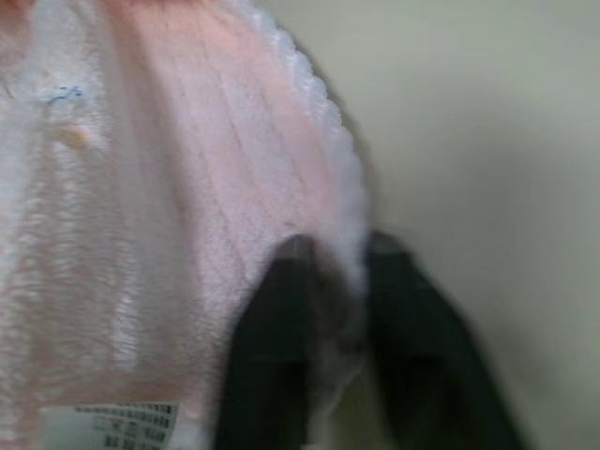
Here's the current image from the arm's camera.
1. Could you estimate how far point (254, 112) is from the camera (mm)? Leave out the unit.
112
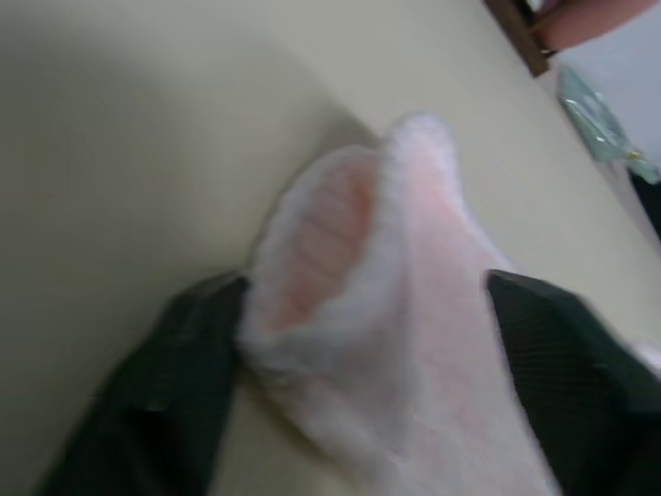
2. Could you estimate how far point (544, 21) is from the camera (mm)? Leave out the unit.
428
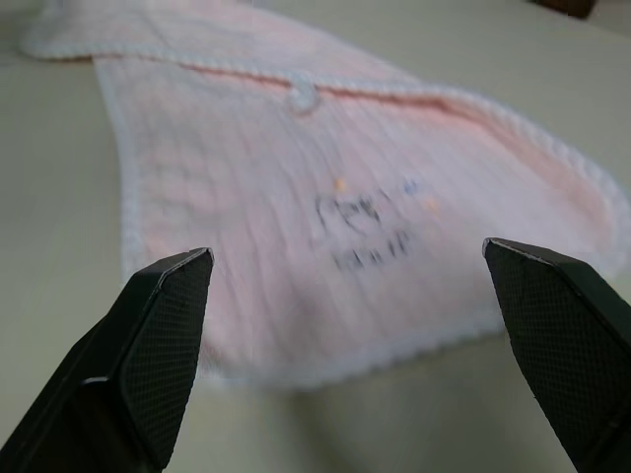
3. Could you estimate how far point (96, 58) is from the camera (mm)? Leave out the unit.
282
